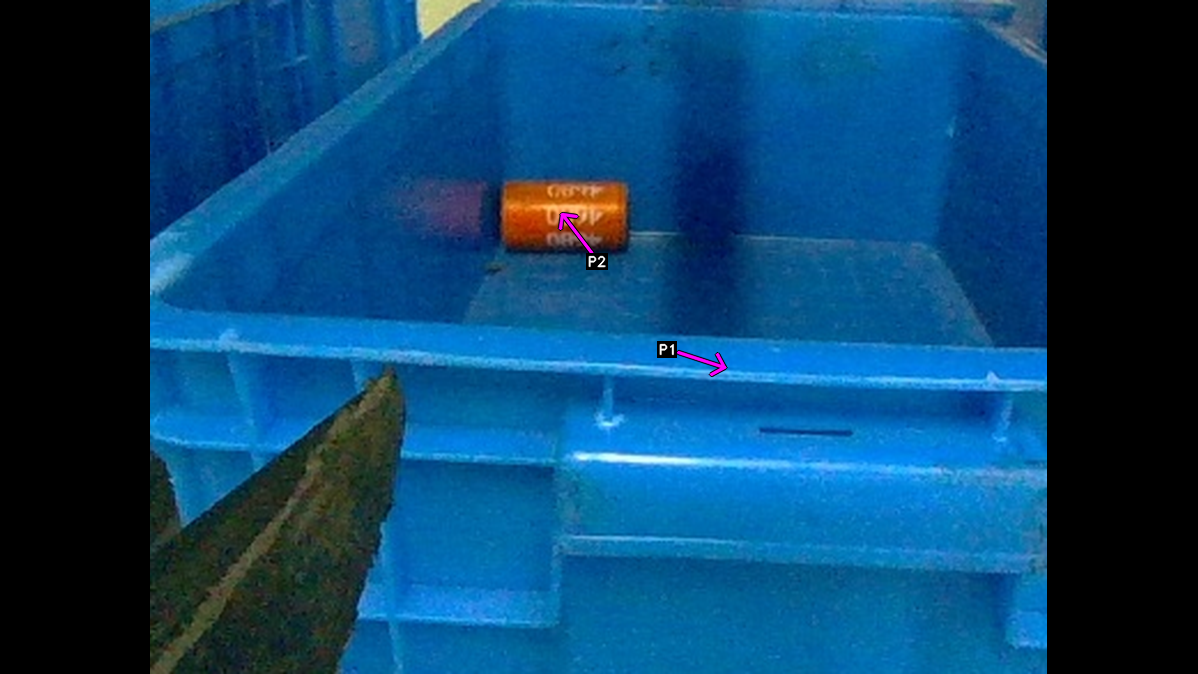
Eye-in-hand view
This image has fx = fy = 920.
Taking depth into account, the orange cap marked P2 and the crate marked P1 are 41 cm apart.
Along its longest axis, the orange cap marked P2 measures 8 cm.
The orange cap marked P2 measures 4 cm across.
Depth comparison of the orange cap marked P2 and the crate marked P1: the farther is the orange cap.
